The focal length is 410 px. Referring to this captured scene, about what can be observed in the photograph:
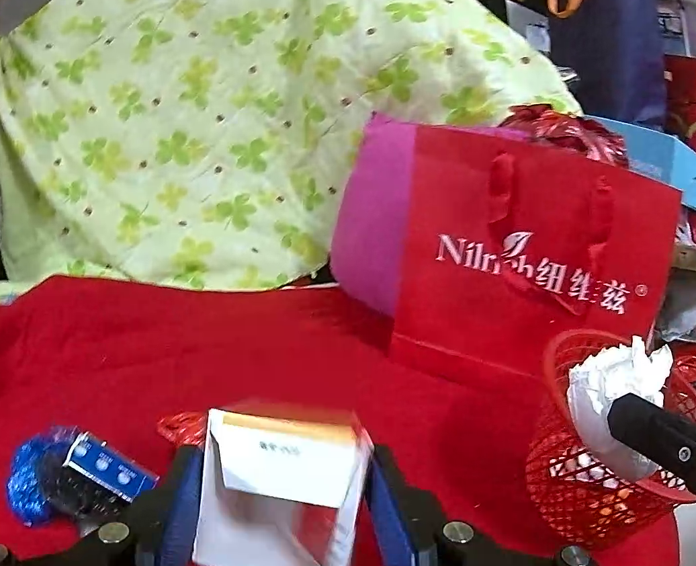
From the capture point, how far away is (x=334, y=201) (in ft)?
3.297

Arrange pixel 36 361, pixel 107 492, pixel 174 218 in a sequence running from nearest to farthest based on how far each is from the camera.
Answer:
1. pixel 107 492
2. pixel 36 361
3. pixel 174 218

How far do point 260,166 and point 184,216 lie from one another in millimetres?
242

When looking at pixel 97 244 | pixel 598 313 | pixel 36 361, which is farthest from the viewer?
pixel 97 244

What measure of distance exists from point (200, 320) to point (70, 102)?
2.401ft

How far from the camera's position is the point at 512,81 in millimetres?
670

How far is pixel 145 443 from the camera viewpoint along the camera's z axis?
0.413 meters

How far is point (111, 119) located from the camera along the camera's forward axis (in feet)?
2.913

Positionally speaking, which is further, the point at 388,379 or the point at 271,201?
the point at 271,201

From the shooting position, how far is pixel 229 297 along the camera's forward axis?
2.702 ft

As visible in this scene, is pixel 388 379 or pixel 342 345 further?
pixel 342 345

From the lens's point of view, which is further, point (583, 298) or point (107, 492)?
point (583, 298)

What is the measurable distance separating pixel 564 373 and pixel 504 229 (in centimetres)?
18.2

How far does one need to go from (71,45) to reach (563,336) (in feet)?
4.135

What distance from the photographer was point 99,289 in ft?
2.257

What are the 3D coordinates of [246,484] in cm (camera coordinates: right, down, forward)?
(-2.6, 5.3, 9.6)

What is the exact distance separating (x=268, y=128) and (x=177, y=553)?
1.099 m

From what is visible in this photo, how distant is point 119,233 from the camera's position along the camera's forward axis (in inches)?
33.57

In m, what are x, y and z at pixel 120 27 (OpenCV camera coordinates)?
(-0.565, -0.731, 0.841)

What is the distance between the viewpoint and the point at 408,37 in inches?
29.24

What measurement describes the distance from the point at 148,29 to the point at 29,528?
3.754 ft

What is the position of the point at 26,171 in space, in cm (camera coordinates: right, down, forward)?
(-76.7, -31.6, 76.7)

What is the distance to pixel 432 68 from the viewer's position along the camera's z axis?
0.737 meters
